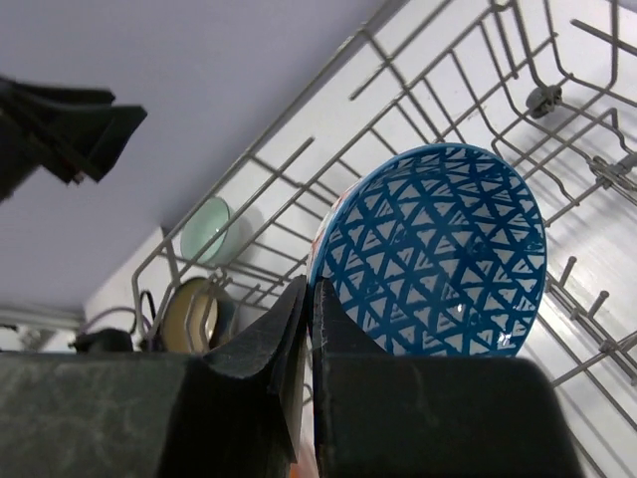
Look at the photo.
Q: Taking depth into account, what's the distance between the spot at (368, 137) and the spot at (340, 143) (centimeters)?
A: 4.7 cm
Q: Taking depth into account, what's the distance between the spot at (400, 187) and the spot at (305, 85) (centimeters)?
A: 56.3 cm
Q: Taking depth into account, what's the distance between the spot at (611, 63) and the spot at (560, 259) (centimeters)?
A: 21.3 cm
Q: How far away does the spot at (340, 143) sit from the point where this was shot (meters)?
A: 0.583 m
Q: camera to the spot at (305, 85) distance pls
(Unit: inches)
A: 26.9 in
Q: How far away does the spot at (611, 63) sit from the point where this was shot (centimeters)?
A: 39.5 cm
